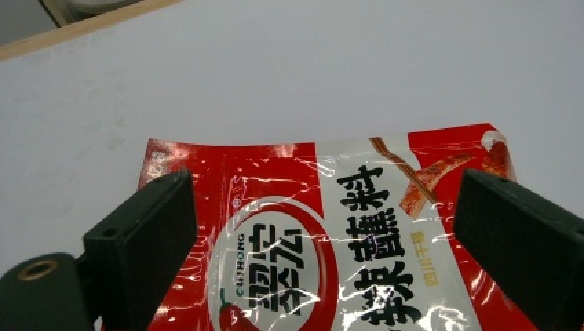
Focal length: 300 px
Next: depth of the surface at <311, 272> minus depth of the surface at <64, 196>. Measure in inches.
-1.6 inches
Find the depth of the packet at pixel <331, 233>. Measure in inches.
6.2 inches
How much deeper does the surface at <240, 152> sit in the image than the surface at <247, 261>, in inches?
1.5 inches
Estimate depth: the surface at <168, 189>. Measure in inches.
3.2 inches
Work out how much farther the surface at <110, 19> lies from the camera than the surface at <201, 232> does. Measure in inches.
7.0 inches
